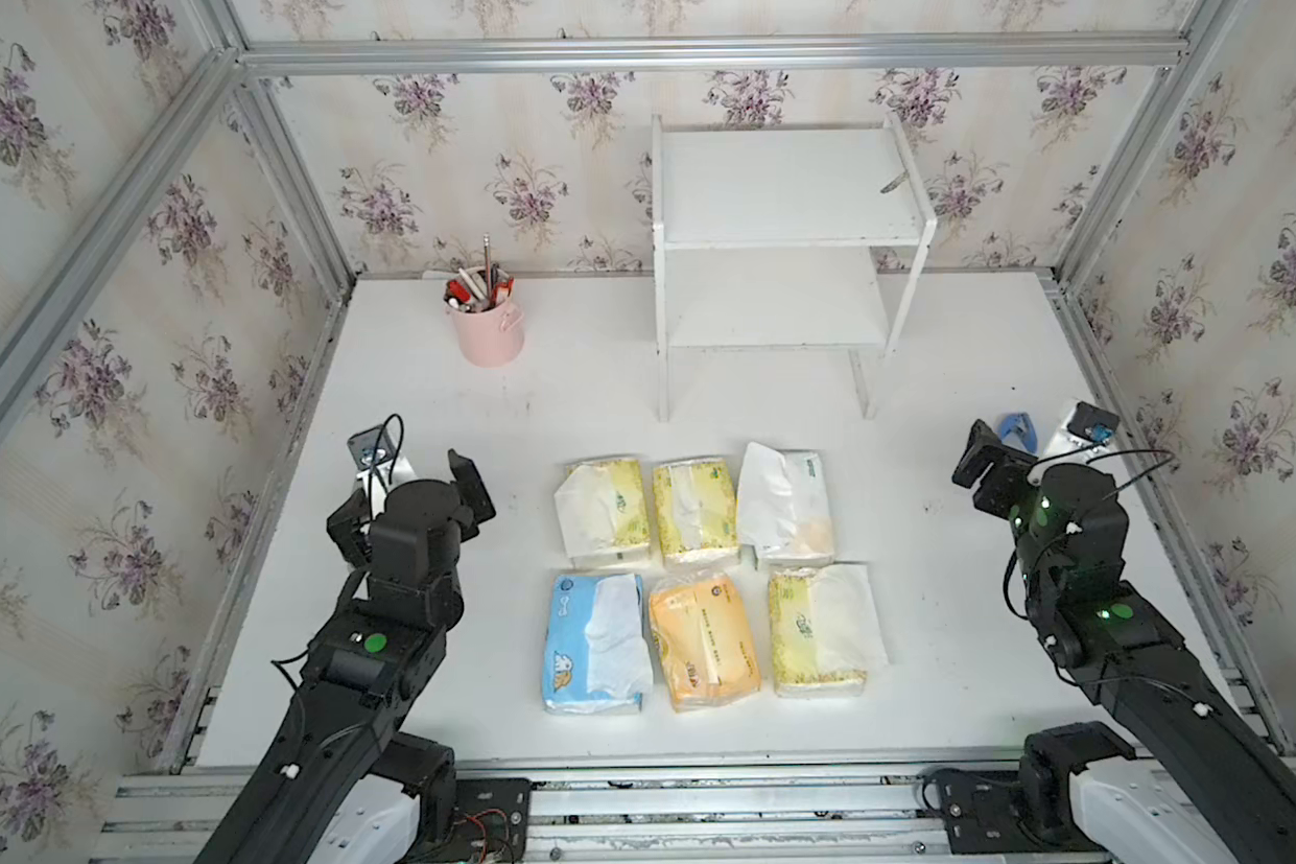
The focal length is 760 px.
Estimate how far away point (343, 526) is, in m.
0.700
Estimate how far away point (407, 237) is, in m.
1.203
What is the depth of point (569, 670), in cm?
79.0
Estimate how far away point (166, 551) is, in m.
0.851
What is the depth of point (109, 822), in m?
0.751
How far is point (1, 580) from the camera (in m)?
0.646
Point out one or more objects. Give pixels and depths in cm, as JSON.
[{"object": "blue tissue pack", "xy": [596, 650], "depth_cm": 79.6}, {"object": "orange tissue pack", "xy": [701, 624], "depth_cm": 84.1}, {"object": "pink pen cup", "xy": [495, 334], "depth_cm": 105.7}, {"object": "red pens in cup", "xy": [473, 290], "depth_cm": 107.1}]
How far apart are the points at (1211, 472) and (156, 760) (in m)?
1.271
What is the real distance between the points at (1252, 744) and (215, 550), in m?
1.041
